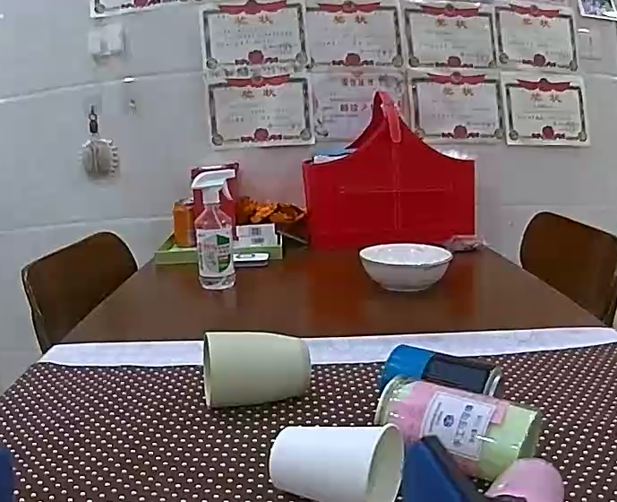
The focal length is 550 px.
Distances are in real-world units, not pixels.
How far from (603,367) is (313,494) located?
445 mm

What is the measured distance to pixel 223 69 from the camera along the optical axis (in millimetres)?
1423

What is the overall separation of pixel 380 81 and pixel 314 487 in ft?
4.113

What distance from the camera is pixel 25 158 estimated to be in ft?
4.726

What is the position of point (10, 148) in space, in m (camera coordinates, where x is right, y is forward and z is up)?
(-0.858, 1.432, 0.319)

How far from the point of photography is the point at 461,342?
0.722 meters

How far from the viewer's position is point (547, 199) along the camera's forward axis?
153.1 centimetres

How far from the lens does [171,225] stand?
150.1 cm

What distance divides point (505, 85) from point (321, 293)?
0.911 metres

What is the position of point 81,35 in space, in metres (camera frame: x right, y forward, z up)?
(-0.612, 1.380, 0.624)

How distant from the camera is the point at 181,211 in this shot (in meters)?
1.373

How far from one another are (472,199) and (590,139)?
53.1 centimetres

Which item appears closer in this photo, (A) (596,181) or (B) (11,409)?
(B) (11,409)

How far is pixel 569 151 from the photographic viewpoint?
1.504m

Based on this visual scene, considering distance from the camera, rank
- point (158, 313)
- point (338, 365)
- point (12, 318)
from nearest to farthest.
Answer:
point (338, 365) → point (158, 313) → point (12, 318)

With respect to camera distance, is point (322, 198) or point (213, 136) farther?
point (213, 136)

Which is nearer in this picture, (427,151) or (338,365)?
(338,365)

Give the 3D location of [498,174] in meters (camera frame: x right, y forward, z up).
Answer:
(0.548, 1.511, 0.222)

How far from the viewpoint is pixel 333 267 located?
1.157m

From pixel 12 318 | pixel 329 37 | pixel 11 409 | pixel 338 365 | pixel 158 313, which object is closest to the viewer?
pixel 11 409

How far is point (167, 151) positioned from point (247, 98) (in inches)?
10.35

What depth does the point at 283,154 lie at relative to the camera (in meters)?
1.478

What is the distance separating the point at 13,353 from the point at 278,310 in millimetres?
1135
